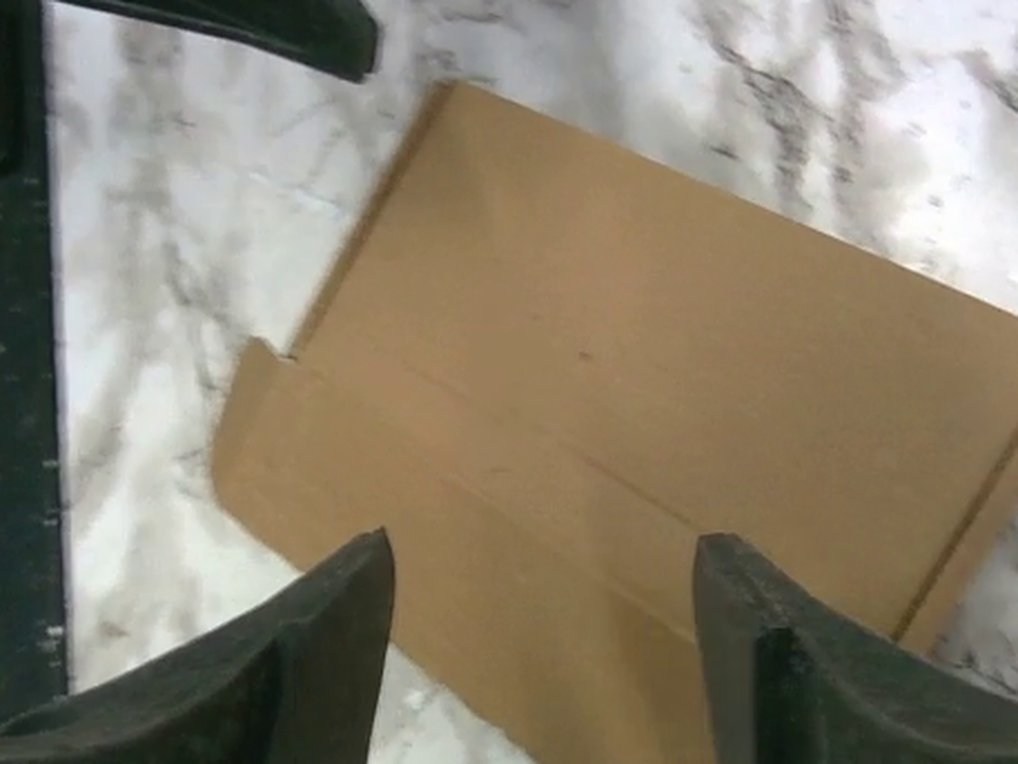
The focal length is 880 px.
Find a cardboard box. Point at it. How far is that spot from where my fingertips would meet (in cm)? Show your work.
Where the fingertips would meet: pixel (543, 548), depth ≈ 14.9 cm
Cardboard box: pixel (571, 359), depth ≈ 21.1 cm
Forward = object depth - fingertip depth = 21.1 - 14.9 = 6.2 cm
Right of the fingertips ≈ 0.4 cm
Down from the fingertips ≈ -3.8 cm
Straight-line distance = √(forward² + right² + down²) = √(6.2² + 0.4² + (-3.8)²) = 7.3 cm
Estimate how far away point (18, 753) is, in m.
0.056
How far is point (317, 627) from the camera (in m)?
0.104
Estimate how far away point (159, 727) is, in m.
0.070
